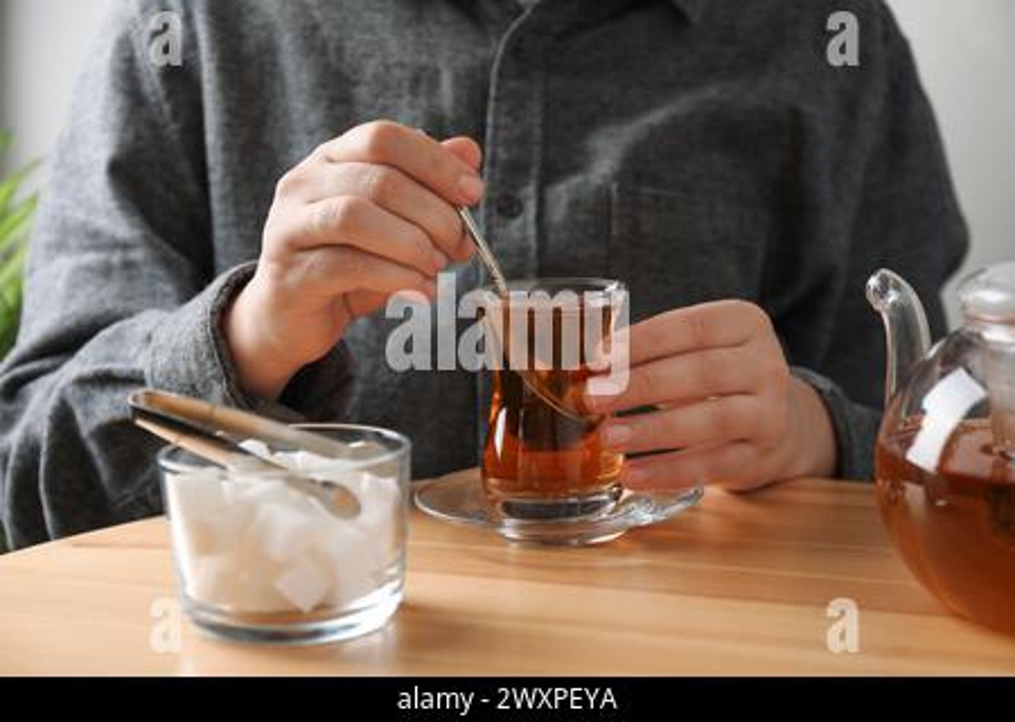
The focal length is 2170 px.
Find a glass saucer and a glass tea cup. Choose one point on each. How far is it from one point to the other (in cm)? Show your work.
Glass saucer: at (555, 531), depth: about 82.1 cm
Glass tea cup: at (551, 398), depth: about 83.7 cm
Offset across the image: about 5.0 cm
Depth offset = 83.7 - 82.1 = 1.6 cm
Straight-line distance = sqrt(offset across the image^2 + depth offset^2) = sqrt(5.0^2 + 1.6^2) = 5.2 cm
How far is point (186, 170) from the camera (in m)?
1.057
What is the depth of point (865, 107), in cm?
110.5
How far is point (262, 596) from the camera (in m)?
0.709
